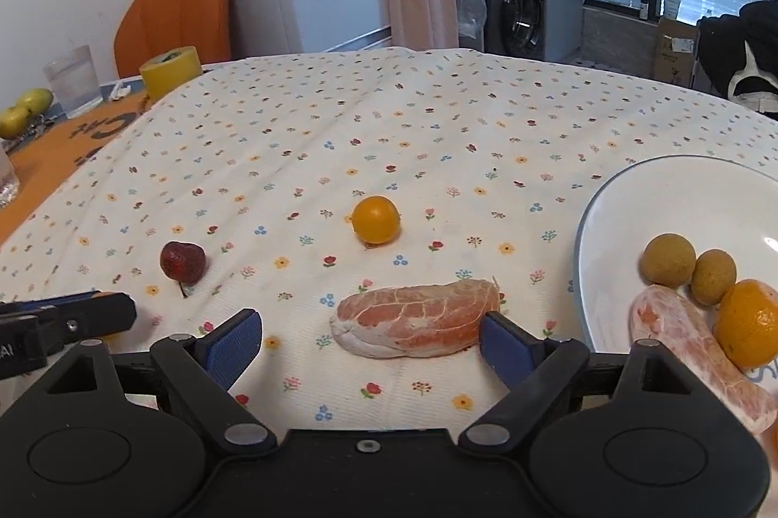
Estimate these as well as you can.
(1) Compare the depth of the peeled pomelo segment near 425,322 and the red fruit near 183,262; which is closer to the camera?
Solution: The peeled pomelo segment
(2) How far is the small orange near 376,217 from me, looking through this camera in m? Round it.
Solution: About 0.21 m
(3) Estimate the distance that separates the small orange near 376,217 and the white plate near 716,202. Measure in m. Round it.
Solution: About 0.20 m
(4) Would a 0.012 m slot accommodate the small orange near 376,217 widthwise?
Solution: No
